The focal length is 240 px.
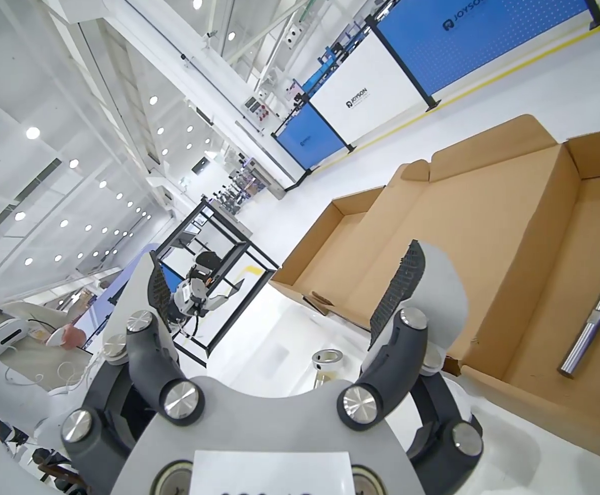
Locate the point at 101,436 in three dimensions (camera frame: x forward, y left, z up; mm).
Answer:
(58, 52, -50)

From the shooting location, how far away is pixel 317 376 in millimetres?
393

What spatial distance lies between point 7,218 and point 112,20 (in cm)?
330.1

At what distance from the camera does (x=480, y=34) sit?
2071mm

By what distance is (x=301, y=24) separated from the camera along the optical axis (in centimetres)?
434.8

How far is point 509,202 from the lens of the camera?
310 millimetres

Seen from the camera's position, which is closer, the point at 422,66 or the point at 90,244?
the point at 422,66

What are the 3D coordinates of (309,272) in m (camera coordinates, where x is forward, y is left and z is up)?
(0.684, -0.019, -0.081)

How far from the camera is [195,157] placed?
5.46m

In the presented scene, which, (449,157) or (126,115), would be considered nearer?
(449,157)

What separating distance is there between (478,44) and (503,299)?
3.02 meters

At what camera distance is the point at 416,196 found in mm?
496

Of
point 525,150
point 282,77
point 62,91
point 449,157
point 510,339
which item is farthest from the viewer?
point 282,77

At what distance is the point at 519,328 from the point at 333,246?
462mm

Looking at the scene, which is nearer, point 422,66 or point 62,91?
point 422,66

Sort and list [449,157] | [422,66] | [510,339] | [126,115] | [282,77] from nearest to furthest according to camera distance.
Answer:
[510,339] → [449,157] → [422,66] → [126,115] → [282,77]

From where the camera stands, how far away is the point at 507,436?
0.21m

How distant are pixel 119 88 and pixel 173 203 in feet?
7.87

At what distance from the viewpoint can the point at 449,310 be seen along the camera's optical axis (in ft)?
0.28

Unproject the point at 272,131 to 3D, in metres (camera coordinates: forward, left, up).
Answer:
(4.308, 0.525, 2.007)

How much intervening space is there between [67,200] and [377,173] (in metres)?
5.39

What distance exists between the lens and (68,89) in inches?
122.33

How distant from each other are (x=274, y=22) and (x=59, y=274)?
6.69 meters
